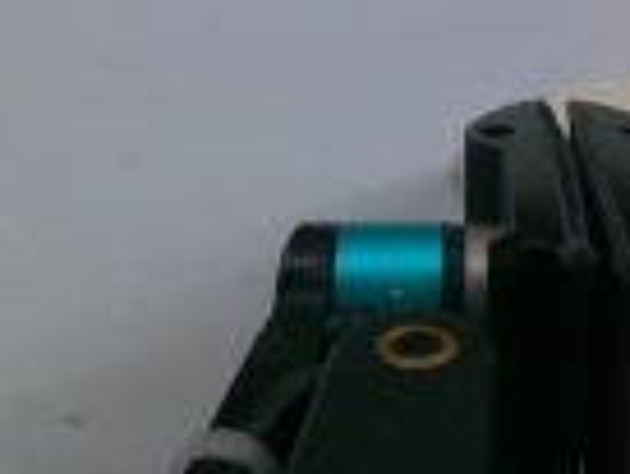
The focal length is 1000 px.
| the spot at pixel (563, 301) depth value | 8.0 cm |
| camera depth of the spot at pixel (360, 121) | 15.7 cm |
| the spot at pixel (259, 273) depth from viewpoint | 14.2 cm |
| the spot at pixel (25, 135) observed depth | 15.2 cm |
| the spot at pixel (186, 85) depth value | 15.8 cm |
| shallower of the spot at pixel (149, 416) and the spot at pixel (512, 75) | the spot at pixel (149, 416) |
